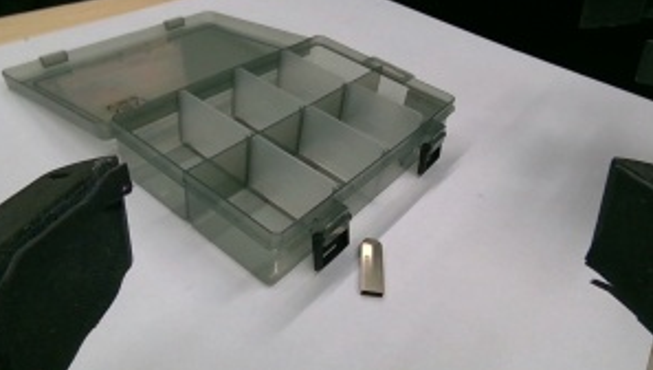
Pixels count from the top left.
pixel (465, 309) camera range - 25.5 centimetres.
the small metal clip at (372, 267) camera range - 26.3 centimetres.
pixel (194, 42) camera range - 43.0 centimetres.
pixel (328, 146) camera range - 31.2 centimetres.
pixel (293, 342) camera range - 22.6 centimetres.
